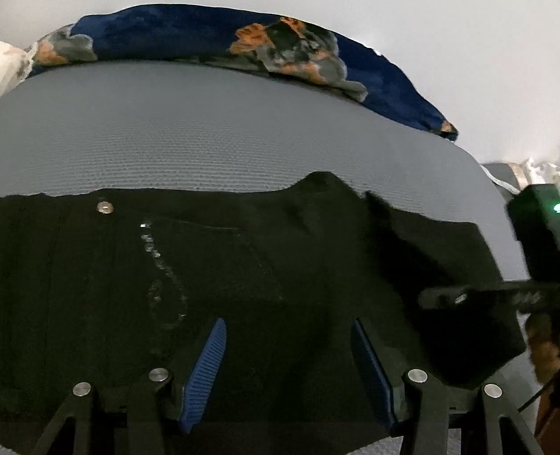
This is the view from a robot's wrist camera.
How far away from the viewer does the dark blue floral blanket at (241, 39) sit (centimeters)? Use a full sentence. From the look of it, the dark blue floral blanket at (241, 39) is 38.8 centimeters from the camera.
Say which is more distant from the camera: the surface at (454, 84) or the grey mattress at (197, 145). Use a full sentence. Of the surface at (454, 84) and the grey mattress at (197, 145), the one sitting further away is the surface at (454, 84).
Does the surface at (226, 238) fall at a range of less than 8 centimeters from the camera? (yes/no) No
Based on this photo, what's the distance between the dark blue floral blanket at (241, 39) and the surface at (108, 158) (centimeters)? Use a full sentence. The direct distance between the dark blue floral blanket at (241, 39) and the surface at (108, 158) works out to 31.8 centimeters.
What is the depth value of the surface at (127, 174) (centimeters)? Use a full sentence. Measured from the camera, the surface at (127, 174) is 22.5 centimeters away.
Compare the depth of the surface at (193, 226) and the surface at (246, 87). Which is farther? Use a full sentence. Of the surface at (193, 226) and the surface at (246, 87), the one farther from the camera is the surface at (246, 87).
